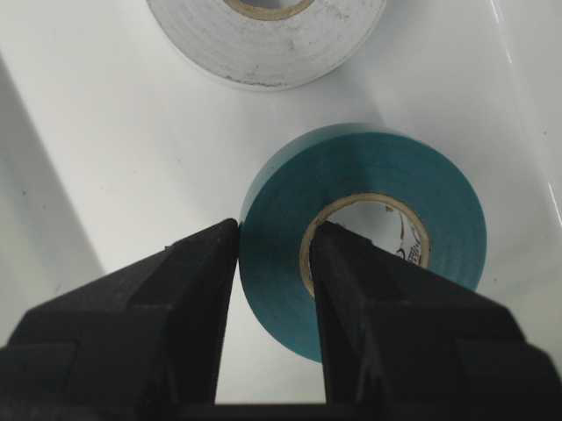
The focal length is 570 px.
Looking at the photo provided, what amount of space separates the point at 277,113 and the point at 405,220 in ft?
0.216

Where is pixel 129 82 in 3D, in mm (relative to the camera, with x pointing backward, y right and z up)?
(-186, -48, 45)

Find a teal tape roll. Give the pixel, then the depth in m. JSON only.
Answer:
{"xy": [378, 175], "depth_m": 0.143}

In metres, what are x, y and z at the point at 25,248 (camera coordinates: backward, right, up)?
(-0.187, -0.083, -0.010)

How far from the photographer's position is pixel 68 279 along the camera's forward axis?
0.640 ft

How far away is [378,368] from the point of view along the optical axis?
0.081m

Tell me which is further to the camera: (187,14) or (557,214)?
(557,214)

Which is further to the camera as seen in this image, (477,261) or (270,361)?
(270,361)

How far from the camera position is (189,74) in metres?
0.187

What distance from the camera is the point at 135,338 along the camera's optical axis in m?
0.083

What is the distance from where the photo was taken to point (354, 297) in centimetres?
10.0

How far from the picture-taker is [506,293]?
0.680 ft

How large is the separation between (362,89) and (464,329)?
0.126 meters

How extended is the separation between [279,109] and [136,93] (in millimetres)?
47

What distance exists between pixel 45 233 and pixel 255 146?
77mm

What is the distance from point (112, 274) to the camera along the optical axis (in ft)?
0.354

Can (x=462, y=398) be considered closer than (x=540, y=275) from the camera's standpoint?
Yes

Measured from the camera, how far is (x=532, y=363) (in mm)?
78
